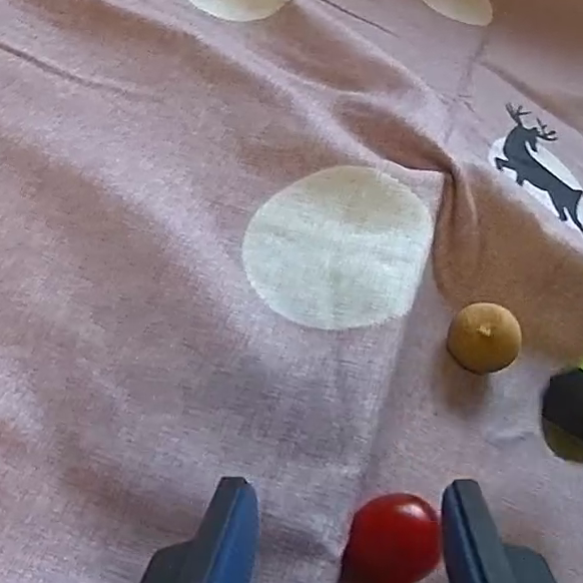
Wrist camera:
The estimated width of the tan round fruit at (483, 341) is 3 cm.
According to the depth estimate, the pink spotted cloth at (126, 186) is 20 cm from the camera.
